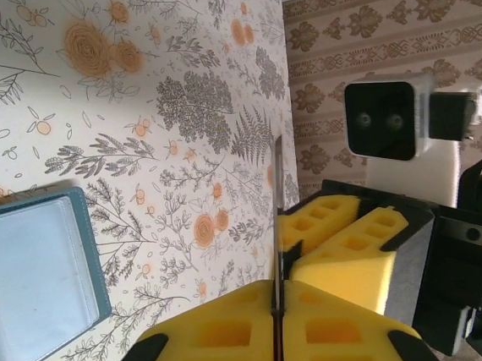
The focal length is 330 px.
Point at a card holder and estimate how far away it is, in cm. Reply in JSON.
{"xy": [52, 297], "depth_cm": 21.6}
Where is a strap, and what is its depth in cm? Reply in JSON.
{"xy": [469, 179], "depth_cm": 22.6}
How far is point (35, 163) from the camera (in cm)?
22.0
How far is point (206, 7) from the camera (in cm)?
42.7
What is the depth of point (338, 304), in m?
0.07
